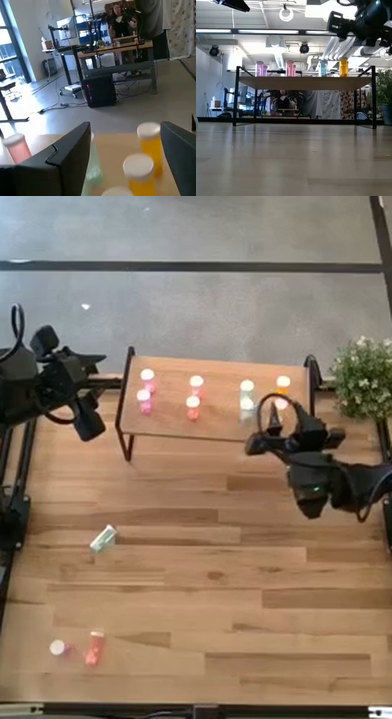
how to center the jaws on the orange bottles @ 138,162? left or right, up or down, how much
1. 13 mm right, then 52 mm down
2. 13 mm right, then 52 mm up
1
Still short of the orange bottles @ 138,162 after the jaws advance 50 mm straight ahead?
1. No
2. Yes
1
